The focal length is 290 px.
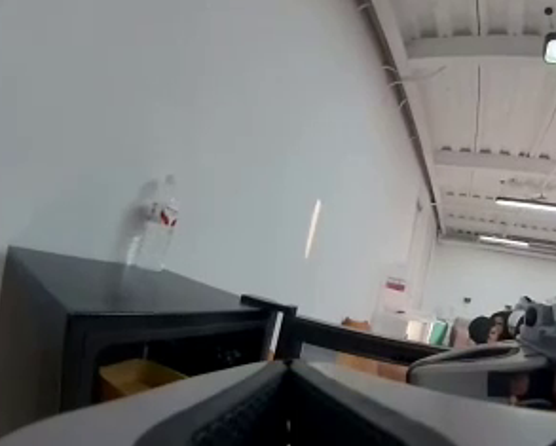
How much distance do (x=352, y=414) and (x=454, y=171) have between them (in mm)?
4386

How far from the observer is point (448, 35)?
164.6 cm

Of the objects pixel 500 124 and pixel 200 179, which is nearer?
pixel 200 179

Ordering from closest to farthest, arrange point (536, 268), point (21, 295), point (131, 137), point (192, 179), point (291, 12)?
point (21, 295) → point (131, 137) → point (192, 179) → point (291, 12) → point (536, 268)

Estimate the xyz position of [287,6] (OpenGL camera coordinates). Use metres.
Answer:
(0.036, 0.847, -0.964)

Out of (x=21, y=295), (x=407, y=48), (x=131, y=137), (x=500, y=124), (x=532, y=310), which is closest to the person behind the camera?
(x=532, y=310)

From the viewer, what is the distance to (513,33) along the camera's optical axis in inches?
54.69

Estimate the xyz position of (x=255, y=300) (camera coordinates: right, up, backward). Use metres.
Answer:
(-0.042, -0.143, -0.515)

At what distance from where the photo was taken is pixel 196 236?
78.6cm

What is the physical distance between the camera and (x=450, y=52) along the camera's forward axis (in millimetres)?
1648

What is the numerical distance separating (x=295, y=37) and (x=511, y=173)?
11.332 feet

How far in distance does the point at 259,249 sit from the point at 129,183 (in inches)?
20.84

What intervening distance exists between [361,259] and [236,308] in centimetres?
167.5

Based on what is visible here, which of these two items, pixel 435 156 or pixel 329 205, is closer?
pixel 329 205

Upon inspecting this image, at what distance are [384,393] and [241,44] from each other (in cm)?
97.2

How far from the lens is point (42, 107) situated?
422 mm

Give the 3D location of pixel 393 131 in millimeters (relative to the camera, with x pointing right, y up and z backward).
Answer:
(1000, 791, -2315)

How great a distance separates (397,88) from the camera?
2.30 meters

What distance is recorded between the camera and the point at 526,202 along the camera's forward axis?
3.19 meters

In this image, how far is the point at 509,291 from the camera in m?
4.08

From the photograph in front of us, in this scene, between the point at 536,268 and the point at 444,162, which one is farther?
the point at 536,268

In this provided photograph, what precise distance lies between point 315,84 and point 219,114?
2.003 feet

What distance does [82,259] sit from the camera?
0.51 m
